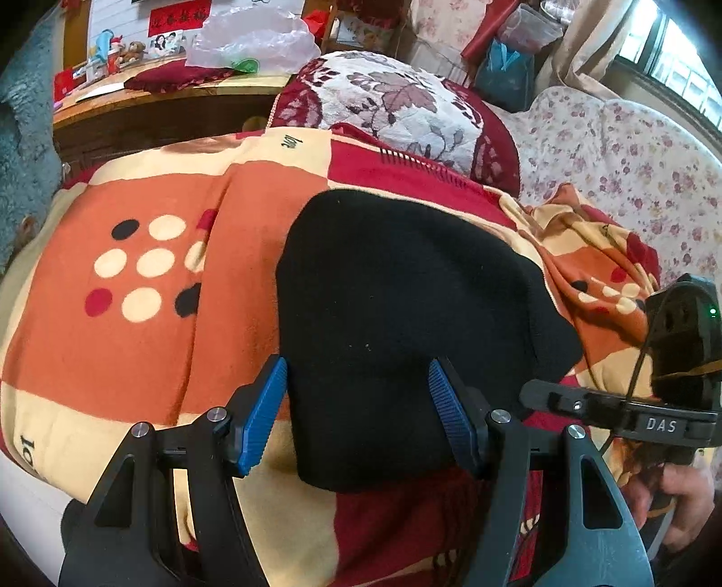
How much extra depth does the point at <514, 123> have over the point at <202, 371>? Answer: My estimate is 18.7 in.
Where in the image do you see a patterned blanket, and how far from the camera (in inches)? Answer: <135, 325>, 6.1 in
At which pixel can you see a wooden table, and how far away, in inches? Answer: <158, 99>, 16.5 in
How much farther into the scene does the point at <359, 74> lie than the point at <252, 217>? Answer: Approximately 8.1 in.
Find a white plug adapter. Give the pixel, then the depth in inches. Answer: I don't see a white plug adapter.
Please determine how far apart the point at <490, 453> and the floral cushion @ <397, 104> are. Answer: The distance is about 20.5 in.
